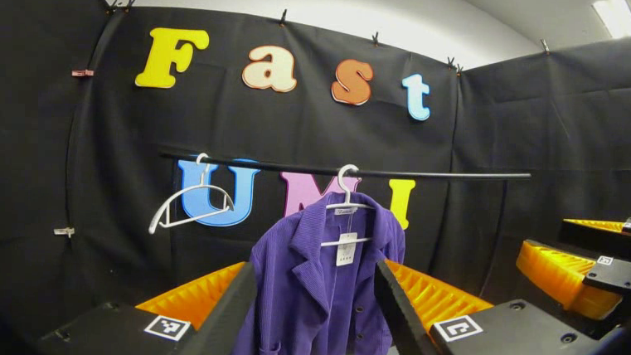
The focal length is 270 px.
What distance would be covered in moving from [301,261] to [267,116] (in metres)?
0.71

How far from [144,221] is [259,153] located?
0.59 meters

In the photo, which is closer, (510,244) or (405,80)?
(510,244)

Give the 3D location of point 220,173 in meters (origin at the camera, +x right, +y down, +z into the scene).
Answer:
(-0.372, -0.009, 1.001)

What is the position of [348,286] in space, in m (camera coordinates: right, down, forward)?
(0.084, 0.324, 0.634)

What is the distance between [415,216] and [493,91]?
0.81 meters

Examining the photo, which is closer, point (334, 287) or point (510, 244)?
point (334, 287)

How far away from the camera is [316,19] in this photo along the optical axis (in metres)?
1.11

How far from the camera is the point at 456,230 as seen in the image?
128.3cm

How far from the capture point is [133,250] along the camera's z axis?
91.0 cm

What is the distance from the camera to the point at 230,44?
0.97m

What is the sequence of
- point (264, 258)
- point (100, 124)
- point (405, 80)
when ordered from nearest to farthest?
point (264, 258) < point (100, 124) < point (405, 80)

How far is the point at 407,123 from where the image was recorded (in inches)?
48.59

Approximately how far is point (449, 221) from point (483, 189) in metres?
0.28

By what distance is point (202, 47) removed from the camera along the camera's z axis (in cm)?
92.9

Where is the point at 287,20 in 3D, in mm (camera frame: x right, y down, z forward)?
(-141, -851, 1062)

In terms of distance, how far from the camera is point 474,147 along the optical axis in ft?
3.36

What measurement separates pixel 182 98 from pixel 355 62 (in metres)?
0.81

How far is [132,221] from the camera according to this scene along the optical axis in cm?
90.4

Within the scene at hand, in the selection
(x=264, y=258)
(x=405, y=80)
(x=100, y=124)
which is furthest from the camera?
(x=405, y=80)

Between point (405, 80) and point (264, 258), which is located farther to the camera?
point (405, 80)

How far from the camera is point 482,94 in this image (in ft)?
3.36

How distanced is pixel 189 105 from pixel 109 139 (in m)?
0.40
